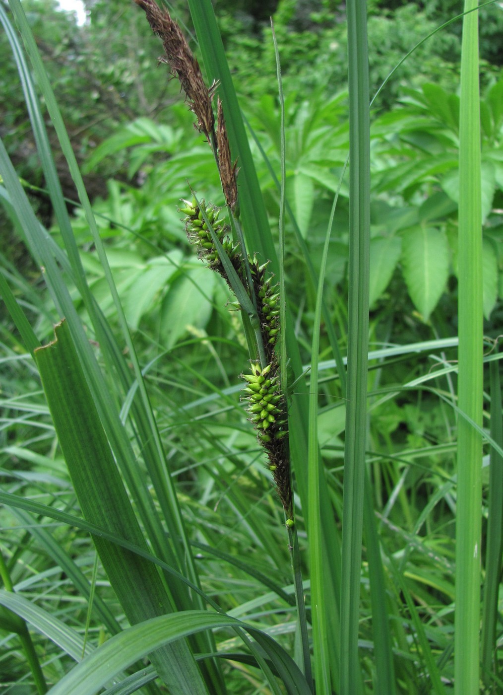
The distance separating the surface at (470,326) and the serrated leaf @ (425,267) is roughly 33.2 centimeters.
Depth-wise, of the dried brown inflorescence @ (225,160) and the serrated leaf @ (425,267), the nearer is the dried brown inflorescence.
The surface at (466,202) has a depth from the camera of 22.8 centimeters.
